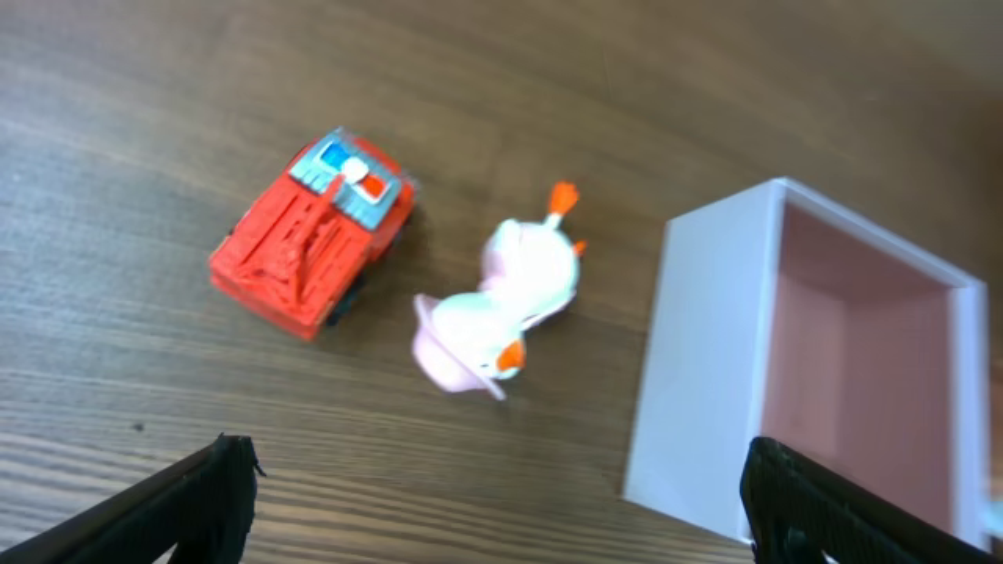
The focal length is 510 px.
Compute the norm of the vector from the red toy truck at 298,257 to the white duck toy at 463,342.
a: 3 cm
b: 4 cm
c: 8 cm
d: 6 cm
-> c
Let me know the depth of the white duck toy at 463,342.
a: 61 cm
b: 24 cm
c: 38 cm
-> b
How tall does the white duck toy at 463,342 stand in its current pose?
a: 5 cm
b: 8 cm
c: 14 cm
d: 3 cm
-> a
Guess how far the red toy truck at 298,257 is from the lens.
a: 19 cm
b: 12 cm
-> a
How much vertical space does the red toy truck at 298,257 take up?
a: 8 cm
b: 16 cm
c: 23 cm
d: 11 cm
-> a
